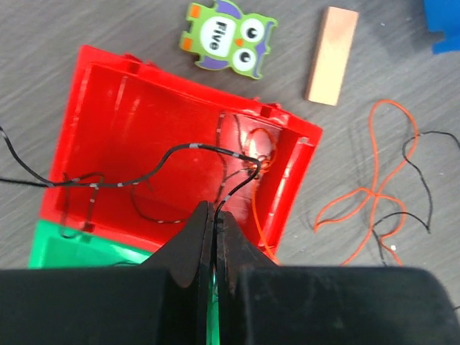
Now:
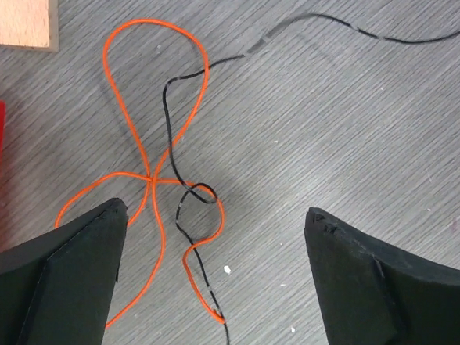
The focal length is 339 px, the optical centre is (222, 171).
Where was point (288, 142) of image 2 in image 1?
[449, 175]
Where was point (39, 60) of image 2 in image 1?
[317, 108]
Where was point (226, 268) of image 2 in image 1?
[393, 247]
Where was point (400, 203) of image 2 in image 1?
out of view
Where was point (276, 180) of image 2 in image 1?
[436, 197]
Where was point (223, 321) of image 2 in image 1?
hidden
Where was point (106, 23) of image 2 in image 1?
[360, 92]
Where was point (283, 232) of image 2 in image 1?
[433, 230]
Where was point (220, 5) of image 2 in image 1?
[428, 89]
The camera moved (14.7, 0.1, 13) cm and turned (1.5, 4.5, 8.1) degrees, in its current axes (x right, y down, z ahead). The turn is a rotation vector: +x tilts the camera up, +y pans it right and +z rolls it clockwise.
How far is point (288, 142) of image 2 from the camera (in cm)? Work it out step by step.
Match in image 1: (449, 175)
Lens distortion: small
With the camera's turn undone = (449, 175) rotated by (-1.5, -4.5, -8.1) degrees = (411, 155)
Shift in x = 411 - 288 = 123 px
Pixels from centre = 411 - 222 = 189 px
Depth = (focal length × move right - pixels from centre × move ahead) / shift = (339 × 14.7 - 189 × 13) / 123 = (4983.3 - 2457) / 123 = 2526.3 / 123 = 20.5 cm
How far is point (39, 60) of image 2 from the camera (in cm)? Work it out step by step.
Match in image 1: (317, 108)
Lens distortion: small
With the camera's turn undone = (317, 108) rotated by (-1.5, -4.5, -8.1) degrees = (280, 108)
Shift in x = 280 - 39 = 241 px
Pixels from centre = 280 - 222 = 58 px
Depth = (focal length × move right - pixels from centre × move ahead) / shift = (339 × 14.7 - 58 × 13) / 241 = (4983.3 - 754) / 241 = 4229.3 / 241 = 17.5 cm
